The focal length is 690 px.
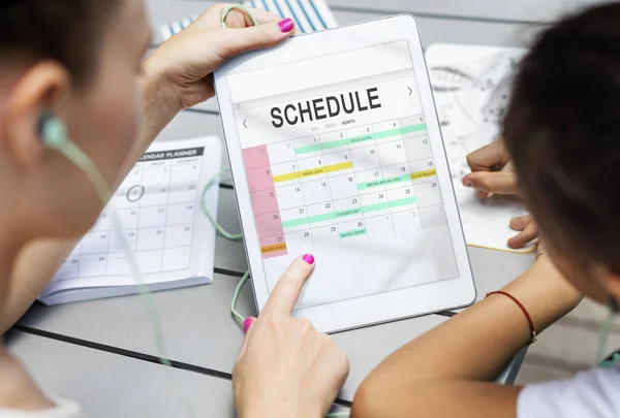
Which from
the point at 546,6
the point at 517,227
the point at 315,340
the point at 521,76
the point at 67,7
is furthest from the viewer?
the point at 546,6

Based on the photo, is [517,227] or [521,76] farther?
[517,227]

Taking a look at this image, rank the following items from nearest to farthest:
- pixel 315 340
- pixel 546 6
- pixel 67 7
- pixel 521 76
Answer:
pixel 67 7 → pixel 521 76 → pixel 315 340 → pixel 546 6

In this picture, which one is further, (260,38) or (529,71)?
(260,38)

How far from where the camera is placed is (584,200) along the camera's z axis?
1.59 feet

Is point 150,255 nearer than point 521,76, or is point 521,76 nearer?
point 521,76

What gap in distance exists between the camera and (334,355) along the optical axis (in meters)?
0.70

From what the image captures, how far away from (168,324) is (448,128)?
490 mm

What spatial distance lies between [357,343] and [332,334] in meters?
0.03

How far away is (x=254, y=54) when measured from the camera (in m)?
0.81

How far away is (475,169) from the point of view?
92 cm

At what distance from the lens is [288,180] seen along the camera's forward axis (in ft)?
2.62

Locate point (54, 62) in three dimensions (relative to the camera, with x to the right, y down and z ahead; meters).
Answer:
(-0.17, -0.10, 0.46)

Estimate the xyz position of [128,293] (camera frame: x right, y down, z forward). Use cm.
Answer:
(-23, 11, 85)

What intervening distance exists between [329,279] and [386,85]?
0.24 meters

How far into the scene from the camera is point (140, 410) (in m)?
0.72

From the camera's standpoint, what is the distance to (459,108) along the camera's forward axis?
3.37ft

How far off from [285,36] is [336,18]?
1.55 feet

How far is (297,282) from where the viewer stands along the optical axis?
2.50ft

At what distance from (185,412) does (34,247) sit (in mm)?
270

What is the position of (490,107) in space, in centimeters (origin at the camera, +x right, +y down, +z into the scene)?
(27, -15, 102)

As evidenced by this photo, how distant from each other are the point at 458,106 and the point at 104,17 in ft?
2.10

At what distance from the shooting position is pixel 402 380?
655 mm
